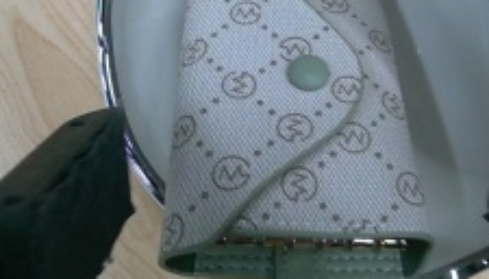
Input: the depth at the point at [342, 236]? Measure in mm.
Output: 105mm
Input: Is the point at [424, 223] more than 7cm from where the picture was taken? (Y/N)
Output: Y
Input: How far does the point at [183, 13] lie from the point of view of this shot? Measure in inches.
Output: 5.6in
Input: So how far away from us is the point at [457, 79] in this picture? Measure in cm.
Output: 14.1cm
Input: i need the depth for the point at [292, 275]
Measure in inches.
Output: 4.4in
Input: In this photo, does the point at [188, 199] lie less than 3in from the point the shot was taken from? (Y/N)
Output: N
